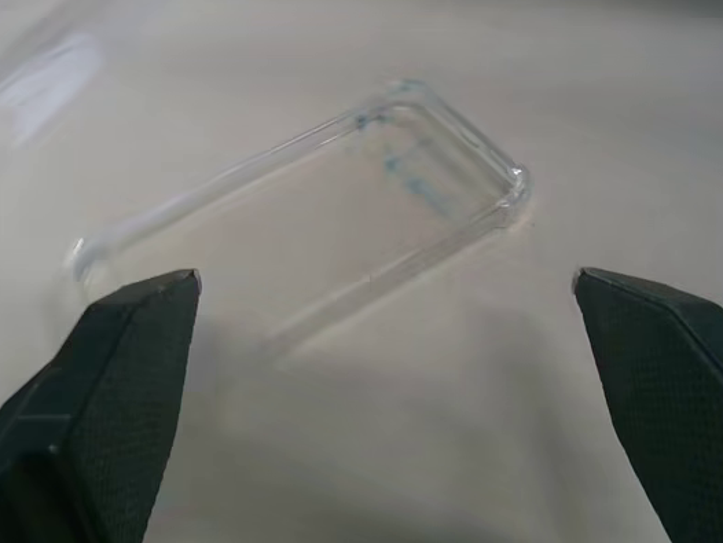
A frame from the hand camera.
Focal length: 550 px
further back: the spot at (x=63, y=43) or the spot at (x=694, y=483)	the spot at (x=63, y=43)
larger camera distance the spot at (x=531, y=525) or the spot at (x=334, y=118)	the spot at (x=334, y=118)
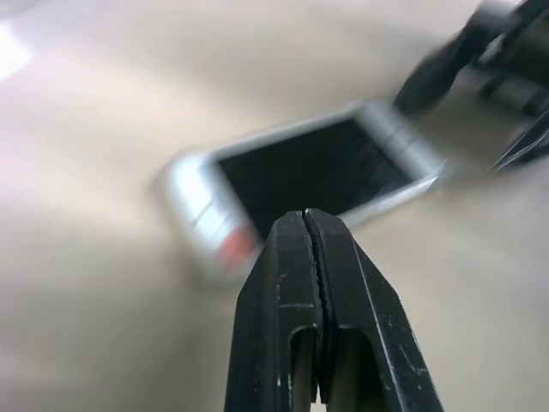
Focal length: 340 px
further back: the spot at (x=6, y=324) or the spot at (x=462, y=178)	the spot at (x=462, y=178)
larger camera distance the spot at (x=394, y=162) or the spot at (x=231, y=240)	the spot at (x=394, y=162)
